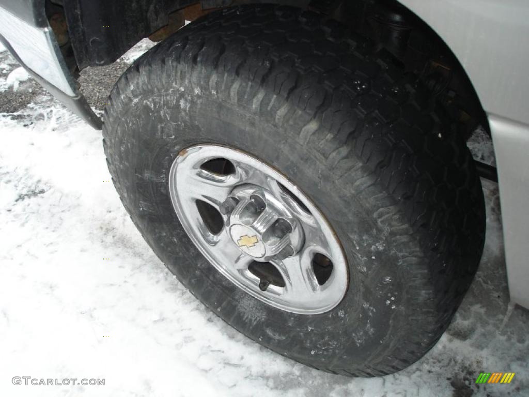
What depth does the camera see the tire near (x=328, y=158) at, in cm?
about 129.0 centimeters
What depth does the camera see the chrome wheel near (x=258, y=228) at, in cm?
about 149.7 centimeters
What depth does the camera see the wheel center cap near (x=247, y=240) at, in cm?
about 154.9 centimeters
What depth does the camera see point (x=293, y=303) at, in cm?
about 159.4 centimeters
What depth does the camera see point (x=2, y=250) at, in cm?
about 187.1 centimeters
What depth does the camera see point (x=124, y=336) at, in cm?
about 172.1 centimeters
